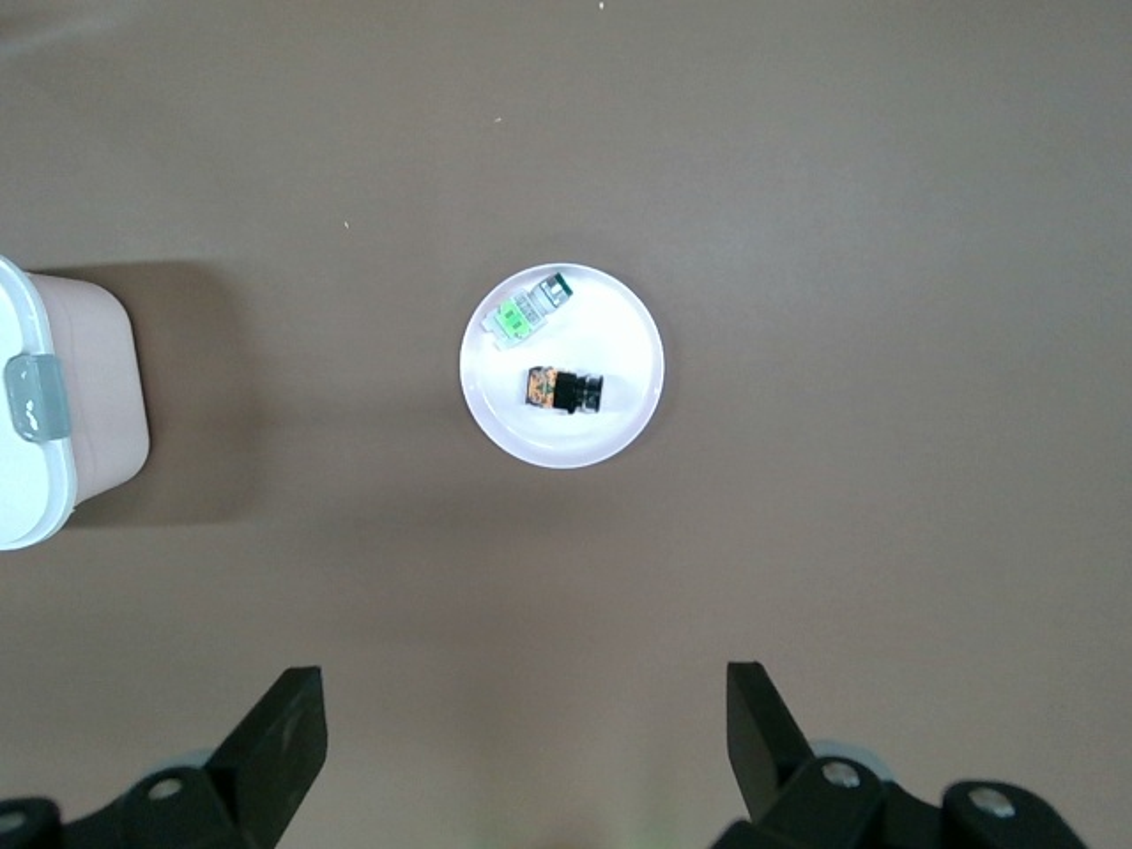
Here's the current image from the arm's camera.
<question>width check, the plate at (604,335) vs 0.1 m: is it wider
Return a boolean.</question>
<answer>true</answer>
